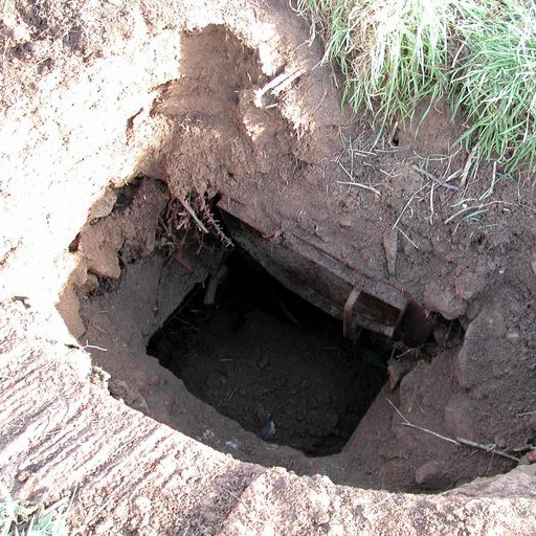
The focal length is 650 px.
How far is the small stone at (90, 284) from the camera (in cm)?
315.1
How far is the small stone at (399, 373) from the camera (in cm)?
322.9
